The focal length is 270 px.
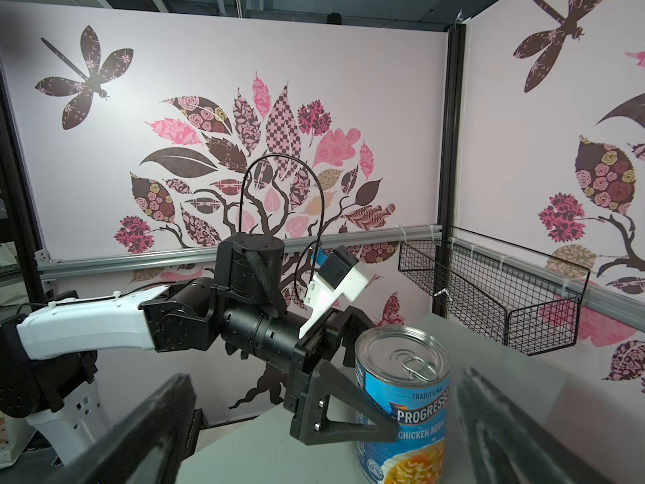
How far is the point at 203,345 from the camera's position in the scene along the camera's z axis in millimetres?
305

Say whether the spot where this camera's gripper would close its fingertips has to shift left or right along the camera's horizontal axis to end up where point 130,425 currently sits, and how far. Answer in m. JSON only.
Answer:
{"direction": "left", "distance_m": 0.048}

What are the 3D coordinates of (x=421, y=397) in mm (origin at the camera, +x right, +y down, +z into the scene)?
(78, 115, 220)

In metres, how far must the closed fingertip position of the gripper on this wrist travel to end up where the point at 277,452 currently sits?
0.255

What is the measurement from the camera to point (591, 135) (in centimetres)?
44.2

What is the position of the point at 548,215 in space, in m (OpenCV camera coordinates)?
(0.442, -0.050, 0.527)

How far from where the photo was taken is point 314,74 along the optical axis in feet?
2.122

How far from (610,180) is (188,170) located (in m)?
0.810

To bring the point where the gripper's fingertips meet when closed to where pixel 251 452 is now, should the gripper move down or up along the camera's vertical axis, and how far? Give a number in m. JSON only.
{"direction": "down", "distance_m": 0.158}

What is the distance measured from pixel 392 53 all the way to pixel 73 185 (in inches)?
31.88

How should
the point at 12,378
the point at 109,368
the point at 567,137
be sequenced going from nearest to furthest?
the point at 12,378, the point at 567,137, the point at 109,368

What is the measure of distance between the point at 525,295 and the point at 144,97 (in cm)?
92.5

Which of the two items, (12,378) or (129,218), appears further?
(129,218)

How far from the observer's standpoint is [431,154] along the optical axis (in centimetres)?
75.5

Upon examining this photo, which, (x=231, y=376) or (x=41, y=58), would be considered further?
(x=231, y=376)

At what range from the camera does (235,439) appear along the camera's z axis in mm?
306

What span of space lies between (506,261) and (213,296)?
23.93 inches

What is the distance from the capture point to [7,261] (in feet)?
1.917

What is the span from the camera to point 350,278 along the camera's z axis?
0.258 meters

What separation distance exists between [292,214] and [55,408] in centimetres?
51.9

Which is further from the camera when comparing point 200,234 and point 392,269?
point 392,269

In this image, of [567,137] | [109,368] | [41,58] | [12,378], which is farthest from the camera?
[109,368]

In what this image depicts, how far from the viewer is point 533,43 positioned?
1.679ft

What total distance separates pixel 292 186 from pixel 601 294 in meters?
0.621

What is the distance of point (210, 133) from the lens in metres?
0.630

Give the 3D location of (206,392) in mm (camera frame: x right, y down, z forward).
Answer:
(-327, 395, 783)

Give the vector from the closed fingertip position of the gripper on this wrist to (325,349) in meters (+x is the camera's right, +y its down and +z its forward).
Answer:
(0.004, 0.061, 0.198)
